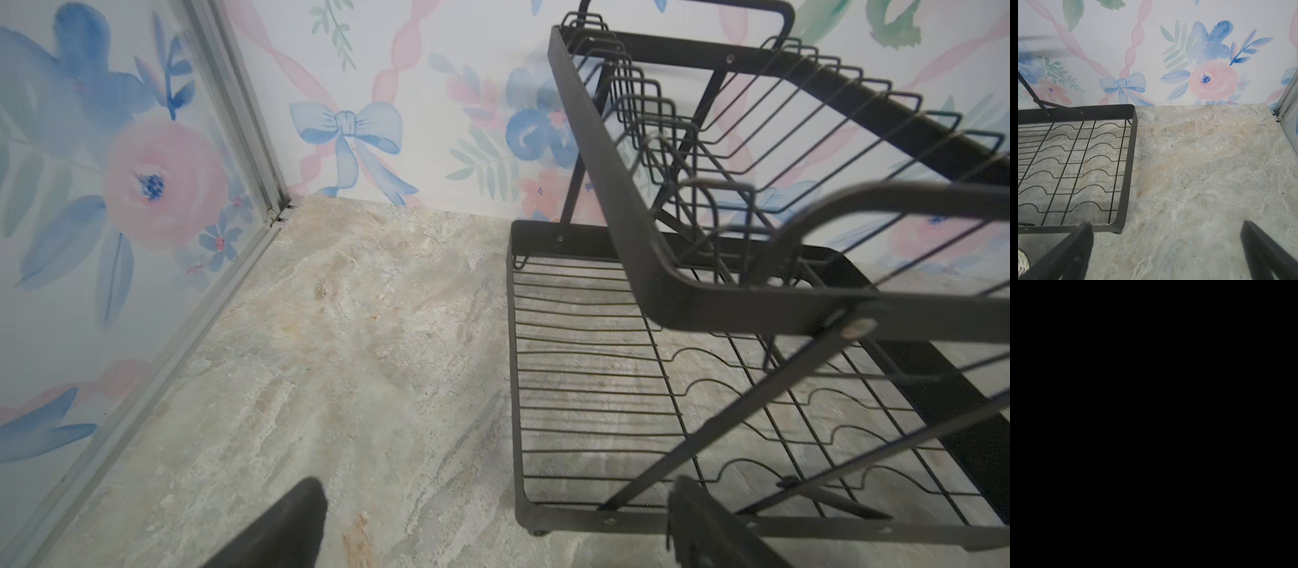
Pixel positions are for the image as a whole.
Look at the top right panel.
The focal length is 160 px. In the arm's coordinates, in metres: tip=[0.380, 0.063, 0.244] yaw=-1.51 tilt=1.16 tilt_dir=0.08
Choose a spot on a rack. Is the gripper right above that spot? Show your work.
Rack: pixel (1128, 169)
Where the gripper would land: (1171, 262)
Offset right in the picture ≈ -0.087 m
Offset up in the picture ≈ 0.147 m
Picture right, in the arm's axes = (cos(yaw), sin(yaw)) = (cos(-1.51), sin(-1.51)) = (0.061, -0.998)
Picture up, in the arm's axes = (-sin(yaw), cos(yaw)) = (0.998, 0.061)
Move = offset right * picture right + offset up * picture up = -0.087 * (0.061, -0.998) + 0.147 * (0.998, 0.061) = (0.141, 0.096) m
Goal = tip + move = (0.380, 0.063) + (0.141, 0.096) = (0.521, 0.159) m
Length of the move = sqrt(0.141^2 + 0.096^2) = 0.171 m
Lined up (within 0.02 m)? 0.171 >= 0.02, so no
